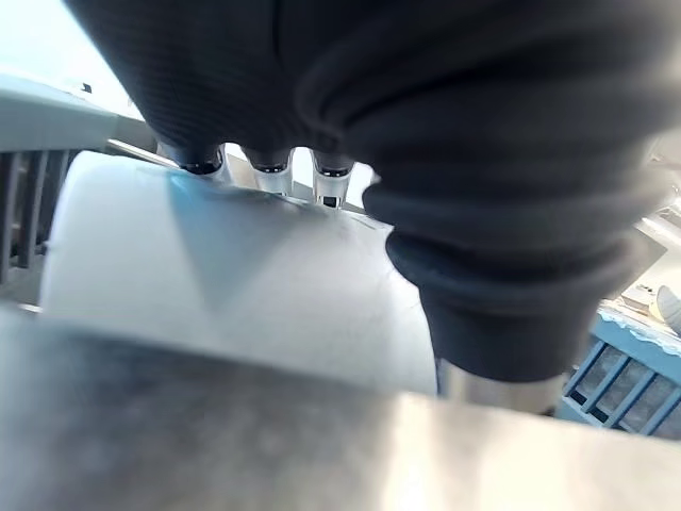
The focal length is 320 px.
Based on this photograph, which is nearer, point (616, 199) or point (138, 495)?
point (138, 495)

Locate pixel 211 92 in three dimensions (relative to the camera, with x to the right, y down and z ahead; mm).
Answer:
(-31, -39, 72)

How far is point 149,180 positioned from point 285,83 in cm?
8.4

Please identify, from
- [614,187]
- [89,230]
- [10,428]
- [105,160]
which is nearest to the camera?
[10,428]

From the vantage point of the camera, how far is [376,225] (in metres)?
0.123

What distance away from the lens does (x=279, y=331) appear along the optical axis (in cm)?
9.1

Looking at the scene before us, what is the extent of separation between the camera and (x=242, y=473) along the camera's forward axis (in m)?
0.048

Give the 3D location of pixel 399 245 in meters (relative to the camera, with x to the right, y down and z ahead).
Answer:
(0.010, -0.004, 0.066)

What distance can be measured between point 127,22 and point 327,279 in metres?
0.080

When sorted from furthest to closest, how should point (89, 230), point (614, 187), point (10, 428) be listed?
point (89, 230) → point (614, 187) → point (10, 428)

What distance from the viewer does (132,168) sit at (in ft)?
0.417

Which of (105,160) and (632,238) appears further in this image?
(105,160)

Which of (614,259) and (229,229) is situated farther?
(229,229)

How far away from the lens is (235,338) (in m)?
0.082

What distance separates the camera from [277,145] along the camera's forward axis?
0.337 feet

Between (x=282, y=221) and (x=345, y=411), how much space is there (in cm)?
8.1

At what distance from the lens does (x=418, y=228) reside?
59 mm

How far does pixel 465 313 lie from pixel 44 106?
0.664ft

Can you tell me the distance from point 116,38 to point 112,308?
0.059m

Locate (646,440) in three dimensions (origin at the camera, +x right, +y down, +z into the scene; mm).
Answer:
(100, 59, 107)

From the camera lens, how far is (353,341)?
9.2cm

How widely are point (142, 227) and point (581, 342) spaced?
0.139m

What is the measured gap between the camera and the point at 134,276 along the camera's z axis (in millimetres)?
90
